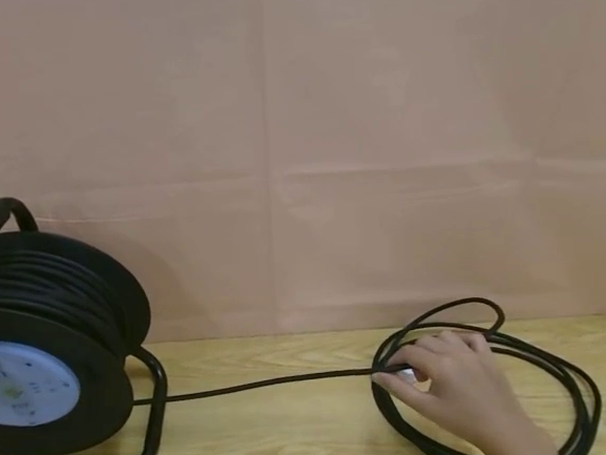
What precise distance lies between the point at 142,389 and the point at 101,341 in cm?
19.0

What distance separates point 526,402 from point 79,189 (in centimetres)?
61.1

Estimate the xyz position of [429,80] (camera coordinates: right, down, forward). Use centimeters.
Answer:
(12.5, -16.0, 53.9)

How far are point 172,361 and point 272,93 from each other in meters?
0.40

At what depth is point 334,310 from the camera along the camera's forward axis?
2.416 ft

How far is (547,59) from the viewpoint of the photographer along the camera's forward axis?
1.754 feet

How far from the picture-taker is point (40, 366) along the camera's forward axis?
417mm

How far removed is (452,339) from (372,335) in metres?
0.23

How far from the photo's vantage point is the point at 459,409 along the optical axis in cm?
42.4

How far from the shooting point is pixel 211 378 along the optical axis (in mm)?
630

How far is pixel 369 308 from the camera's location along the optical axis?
750mm

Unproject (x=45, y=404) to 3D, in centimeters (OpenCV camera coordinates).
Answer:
(-25.0, 18.8, 44.5)

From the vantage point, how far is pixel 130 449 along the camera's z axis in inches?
20.66

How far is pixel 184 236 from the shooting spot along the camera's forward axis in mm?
617

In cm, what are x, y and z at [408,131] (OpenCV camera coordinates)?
(11.3, -11.3, 57.1)

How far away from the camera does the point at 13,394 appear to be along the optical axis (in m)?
0.43
